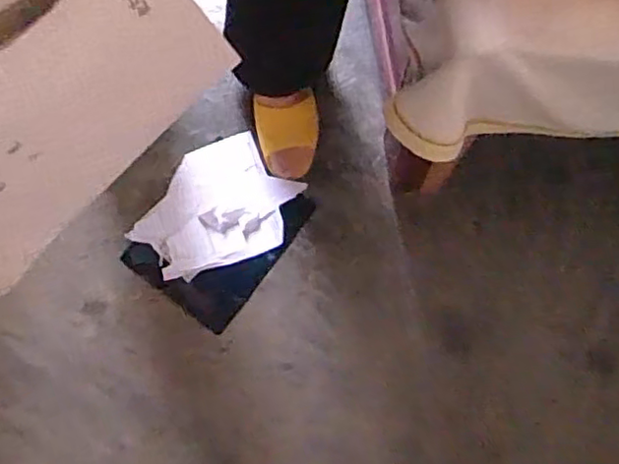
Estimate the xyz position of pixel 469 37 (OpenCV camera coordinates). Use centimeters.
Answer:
(13.7, -16.6, 54.4)

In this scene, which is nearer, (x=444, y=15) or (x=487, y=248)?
(x=444, y=15)

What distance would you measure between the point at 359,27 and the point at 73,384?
690 mm

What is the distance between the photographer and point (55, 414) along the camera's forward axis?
91.0 centimetres

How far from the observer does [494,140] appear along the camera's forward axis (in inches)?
38.72

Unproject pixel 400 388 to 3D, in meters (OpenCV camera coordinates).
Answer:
(0.131, 0.227, 0.919)

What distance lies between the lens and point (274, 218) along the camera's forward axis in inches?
37.69

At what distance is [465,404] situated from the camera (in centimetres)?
92.3

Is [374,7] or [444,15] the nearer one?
[444,15]

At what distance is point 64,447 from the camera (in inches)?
35.46

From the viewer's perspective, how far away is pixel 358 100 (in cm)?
99.8

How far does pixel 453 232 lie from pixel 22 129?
72.7 cm

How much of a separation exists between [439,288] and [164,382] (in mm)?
429

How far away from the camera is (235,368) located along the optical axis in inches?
36.30

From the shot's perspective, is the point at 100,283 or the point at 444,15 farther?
the point at 100,283

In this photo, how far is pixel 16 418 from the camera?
912mm

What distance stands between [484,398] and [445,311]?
13.7 centimetres

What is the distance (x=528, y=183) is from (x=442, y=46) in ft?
1.550

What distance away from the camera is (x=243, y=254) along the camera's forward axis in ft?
3.127

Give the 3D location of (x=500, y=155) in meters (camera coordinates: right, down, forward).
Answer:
(0.294, -0.118, 0.981)

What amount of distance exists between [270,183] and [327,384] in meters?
0.310
